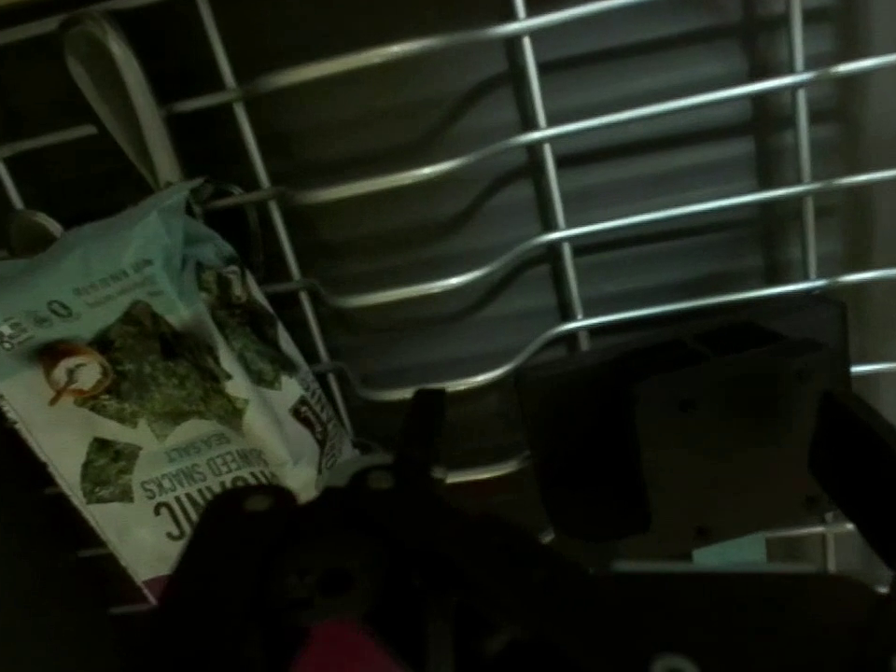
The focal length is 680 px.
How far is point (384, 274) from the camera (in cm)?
24.2
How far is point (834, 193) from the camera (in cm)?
21.9
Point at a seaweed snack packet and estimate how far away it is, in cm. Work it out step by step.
Location: (140, 354)
Opposite edges: (36, 456), (268, 303)
Apparent size = sqrt((268 - 36)^2 + (456 - 303)^2) = 278 px
Physical size: about 8.4 cm
Depth = focal length * physical size / apparent size = 680 * 8.4 / 278 = 20.5 cm
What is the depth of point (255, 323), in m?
0.205
